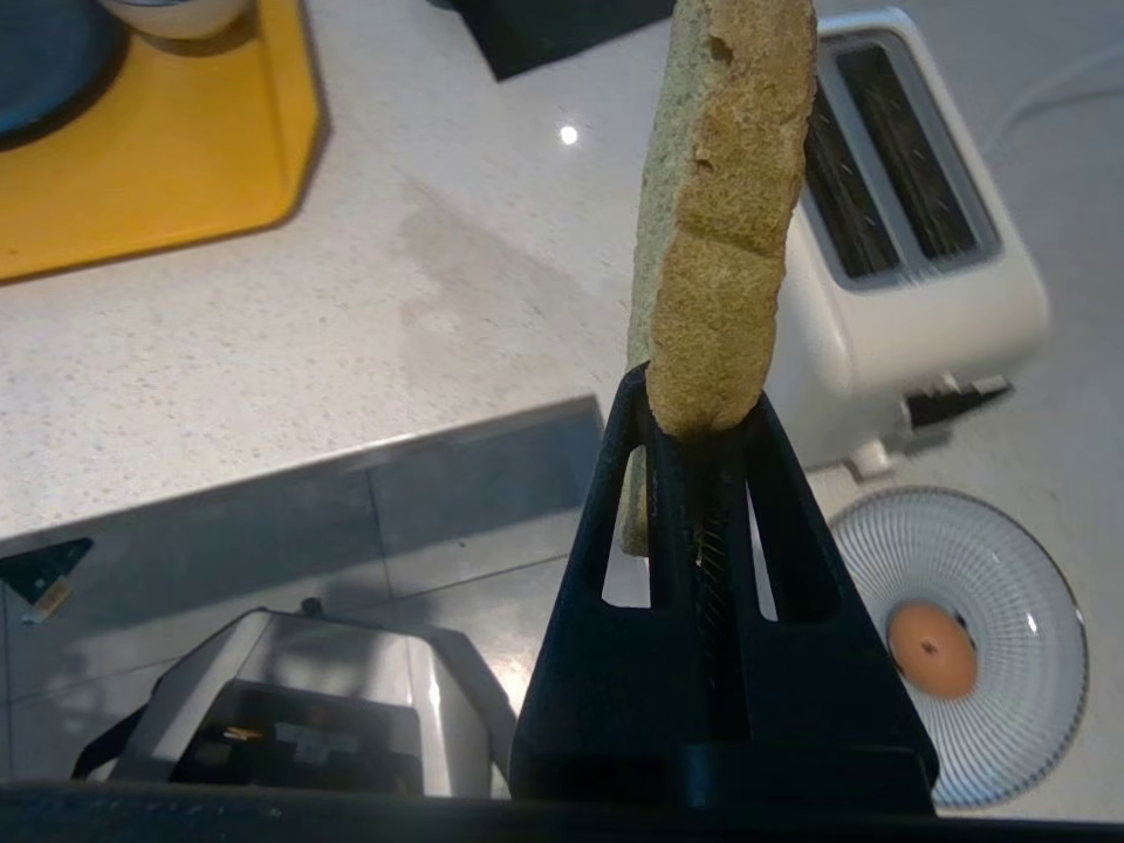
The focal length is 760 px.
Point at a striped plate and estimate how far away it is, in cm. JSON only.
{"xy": [1022, 562], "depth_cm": 47.2}
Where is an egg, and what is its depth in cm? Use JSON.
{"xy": [931, 650], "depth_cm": 42.7}
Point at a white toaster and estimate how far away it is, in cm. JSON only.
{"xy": [905, 268], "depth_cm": 36.6}
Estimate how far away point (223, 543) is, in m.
1.285
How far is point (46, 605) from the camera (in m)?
1.232
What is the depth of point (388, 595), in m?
1.270
